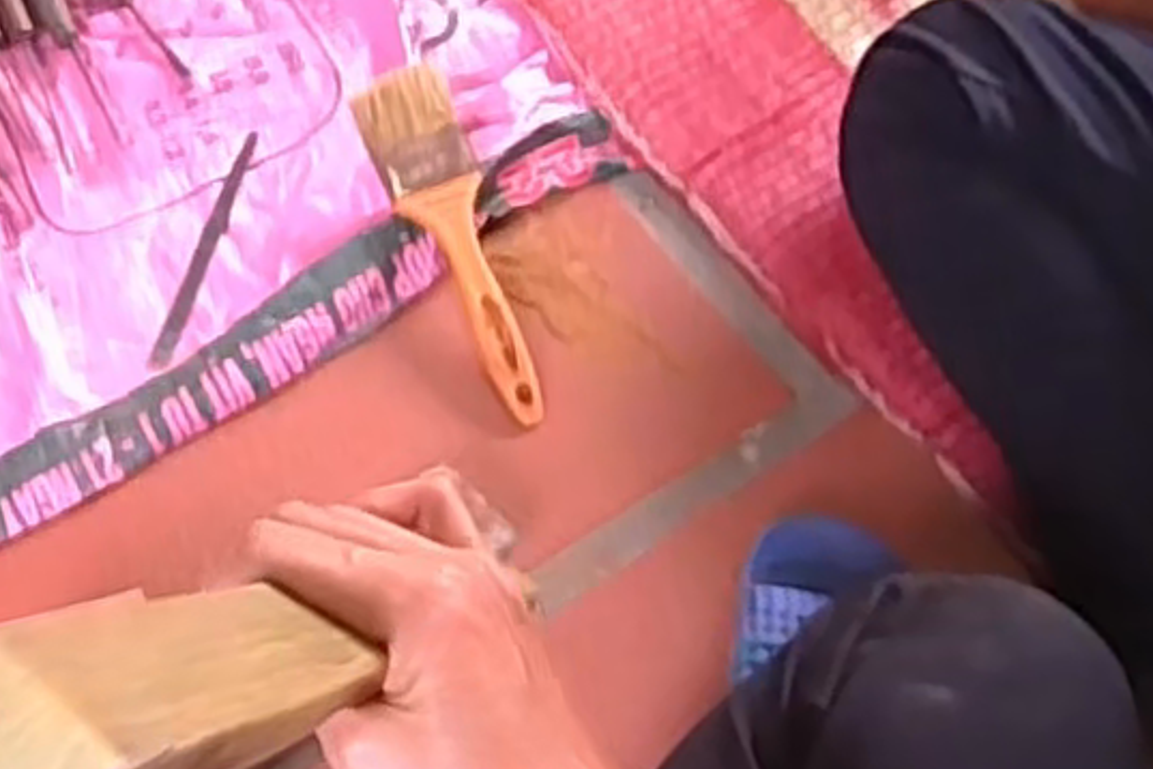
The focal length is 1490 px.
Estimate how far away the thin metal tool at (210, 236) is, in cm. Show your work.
Edges: (256, 133), (156, 369)
Actual size across the view ≈ 12.8 cm
Size in the image = √((256 - 156)² + (369 - 133)²) = 256 px
Distance = focal length × actual size / size in the image = 1490 × 12.8 / 256 = 74.5 cm
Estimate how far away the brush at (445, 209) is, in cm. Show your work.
Edges: (391, 71), (524, 428)
Actual size across the view ≈ 18.4 cm
Size in the image = √((524 - 391)² + (428 - 71)²) = 381 px
Distance = focal length × actual size / size in the image = 1490 × 18.4 / 381 = 72.0 cm
